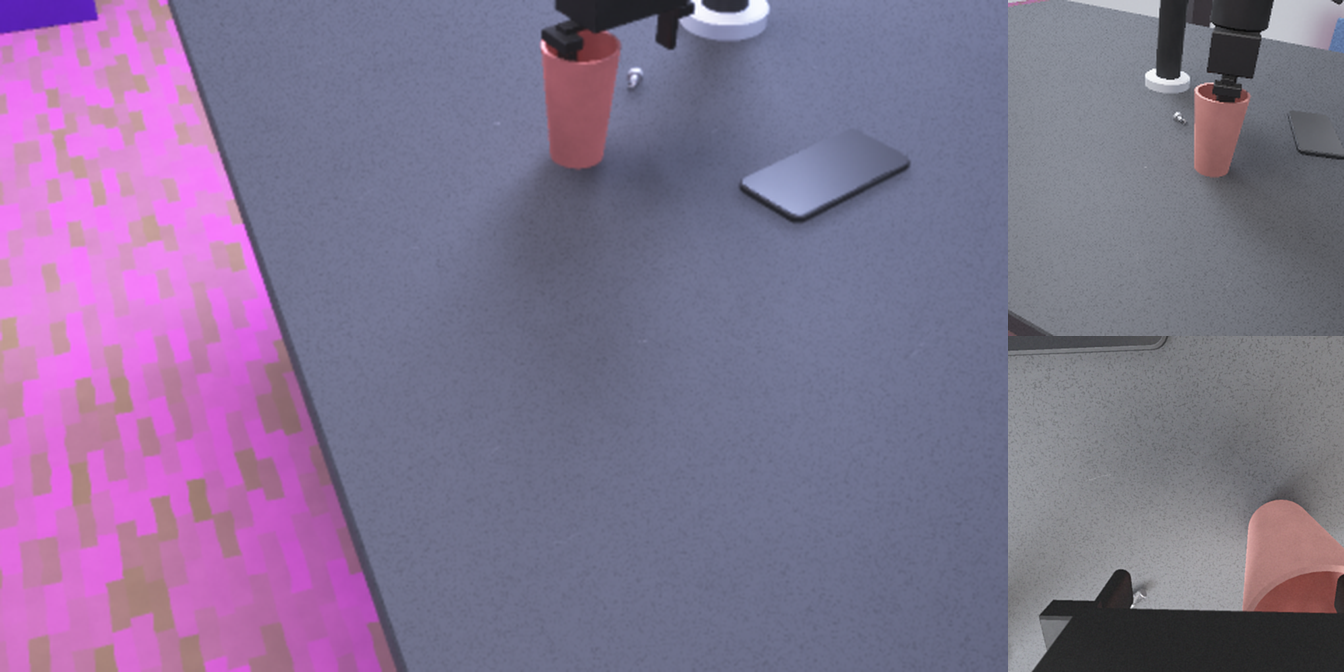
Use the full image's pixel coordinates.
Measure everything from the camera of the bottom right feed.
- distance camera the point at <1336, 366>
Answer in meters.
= 0.183
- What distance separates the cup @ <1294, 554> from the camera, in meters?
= 0.130
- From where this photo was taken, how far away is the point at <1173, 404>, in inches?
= 8.2
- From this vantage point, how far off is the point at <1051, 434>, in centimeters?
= 22.9
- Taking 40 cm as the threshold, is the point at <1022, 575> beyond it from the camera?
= No
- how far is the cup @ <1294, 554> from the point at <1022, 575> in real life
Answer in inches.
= 9.0
